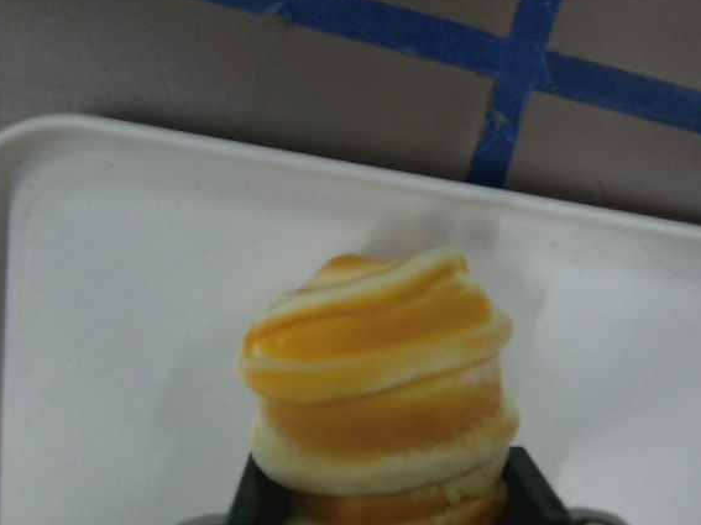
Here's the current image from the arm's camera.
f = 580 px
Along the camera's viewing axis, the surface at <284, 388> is 12.3 cm out.
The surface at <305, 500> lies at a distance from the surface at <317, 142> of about 8.6 cm.
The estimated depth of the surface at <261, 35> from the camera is 14.2 cm.
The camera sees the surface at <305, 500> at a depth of 12.3 cm.
